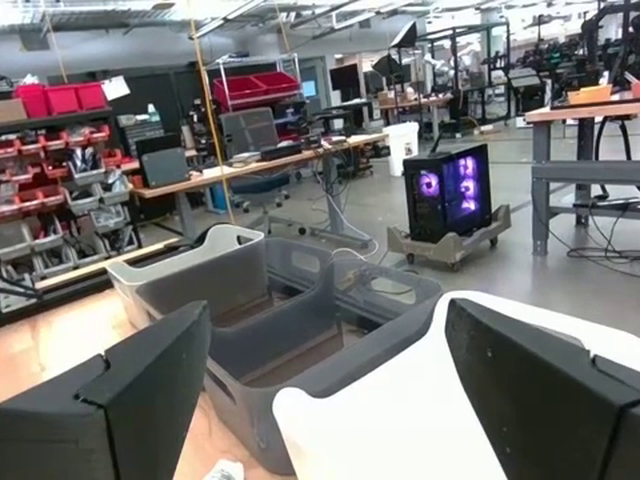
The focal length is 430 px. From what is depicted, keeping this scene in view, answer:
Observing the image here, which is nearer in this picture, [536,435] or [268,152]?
[536,435]

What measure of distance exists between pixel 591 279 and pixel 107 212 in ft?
7.257

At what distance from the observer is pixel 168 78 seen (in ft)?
12.776

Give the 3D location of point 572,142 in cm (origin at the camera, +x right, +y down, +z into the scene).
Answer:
(141.8, -55.3, 255.3)

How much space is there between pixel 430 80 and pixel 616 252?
296.9 cm

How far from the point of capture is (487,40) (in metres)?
4.475

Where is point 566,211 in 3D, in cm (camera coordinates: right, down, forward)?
(123.4, -14.5, 228.1)

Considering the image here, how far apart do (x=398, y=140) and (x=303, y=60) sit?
1522 mm

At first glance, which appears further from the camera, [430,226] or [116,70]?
[116,70]

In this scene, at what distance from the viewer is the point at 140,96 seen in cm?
376.9

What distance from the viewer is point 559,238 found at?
2.503 m

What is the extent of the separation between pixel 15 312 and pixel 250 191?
2.030 meters

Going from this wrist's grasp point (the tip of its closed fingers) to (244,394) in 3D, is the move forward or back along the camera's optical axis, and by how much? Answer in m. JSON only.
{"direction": "forward", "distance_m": 0.169}

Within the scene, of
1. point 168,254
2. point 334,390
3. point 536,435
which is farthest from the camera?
point 168,254

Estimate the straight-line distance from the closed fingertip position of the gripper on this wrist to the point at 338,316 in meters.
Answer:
0.395

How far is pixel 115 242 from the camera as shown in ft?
6.457

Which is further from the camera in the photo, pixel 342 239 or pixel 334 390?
pixel 342 239

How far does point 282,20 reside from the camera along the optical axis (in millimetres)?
4330

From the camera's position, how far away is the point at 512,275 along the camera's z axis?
7.142 ft

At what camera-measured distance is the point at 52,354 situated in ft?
1.678

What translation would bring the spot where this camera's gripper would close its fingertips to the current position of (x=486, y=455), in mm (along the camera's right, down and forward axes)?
(83, 91, 117)

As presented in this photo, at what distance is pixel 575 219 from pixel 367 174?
2.202 m

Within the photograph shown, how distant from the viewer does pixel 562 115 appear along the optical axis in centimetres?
175.4

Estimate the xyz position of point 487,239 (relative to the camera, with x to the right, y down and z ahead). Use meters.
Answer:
(0.895, -0.003, 2.409)

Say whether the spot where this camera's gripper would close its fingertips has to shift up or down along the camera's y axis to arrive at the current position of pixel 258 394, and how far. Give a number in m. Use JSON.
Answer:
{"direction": "down", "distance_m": 0.080}

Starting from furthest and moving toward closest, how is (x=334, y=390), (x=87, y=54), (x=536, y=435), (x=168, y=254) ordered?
(x=87, y=54)
(x=168, y=254)
(x=334, y=390)
(x=536, y=435)

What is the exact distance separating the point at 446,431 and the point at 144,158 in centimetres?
196.0
